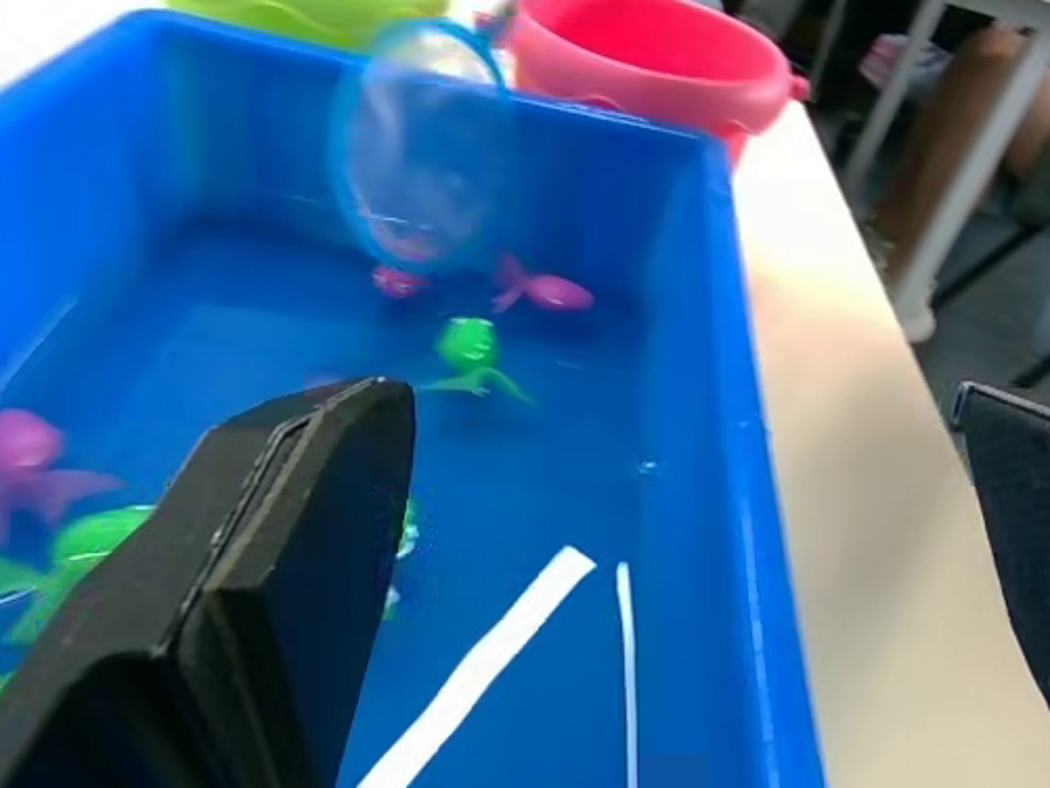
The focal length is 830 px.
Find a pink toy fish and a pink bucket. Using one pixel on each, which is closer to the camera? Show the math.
Pink toy fish: pixel (13, 443), depth ≈ 19.2 cm
Pink bucket: pixel (631, 32), depth ≈ 36.8 cm
Depths: 19.2 < 36.8
Closer to the camera: pink toy fish
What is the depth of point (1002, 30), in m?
1.199
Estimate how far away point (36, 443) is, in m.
0.194
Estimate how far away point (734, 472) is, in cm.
16.5
